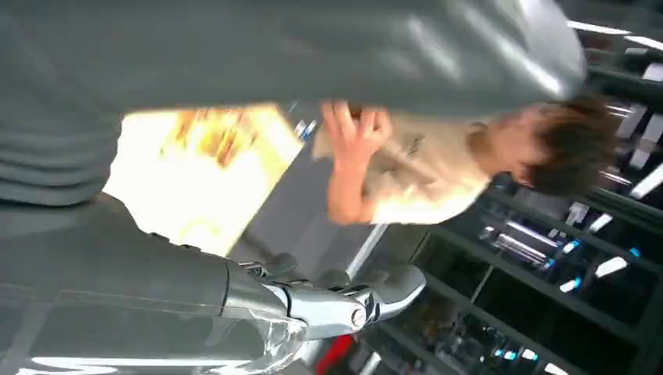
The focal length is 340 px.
<question>How far into the scene is pixel (291, 129), counting from the camera? In cm, please.</question>
<answer>70.2</answer>
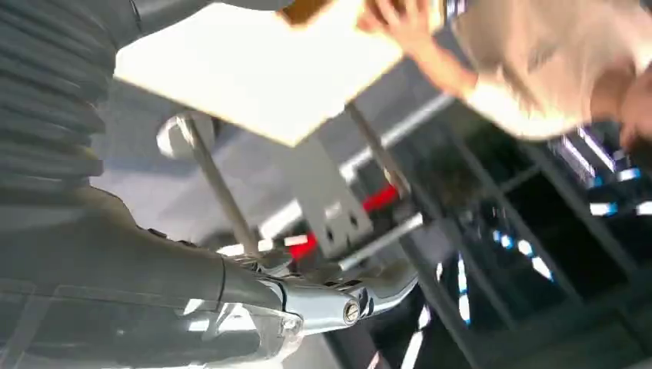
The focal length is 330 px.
<question>How far into the scene is pixel (347, 21), counting from the camera? In cm, please.</question>
<answer>51.6</answer>
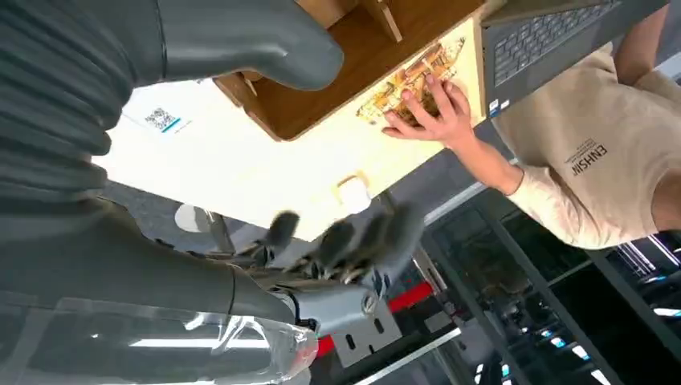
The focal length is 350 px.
<question>How far into the scene is pixel (646, 89), counting from the camera? In cm, please.</question>
<answer>80.1</answer>
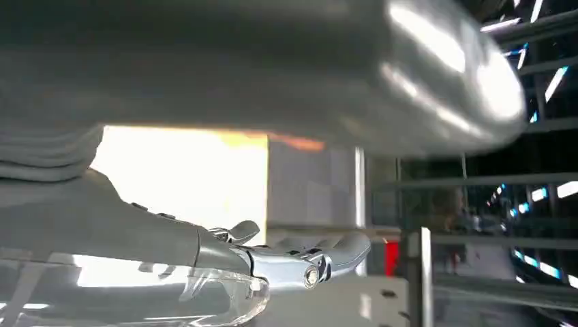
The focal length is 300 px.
<question>How far into the scene is pixel (259, 145), counting from the camera? In cm, please.</question>
<answer>74.9</answer>
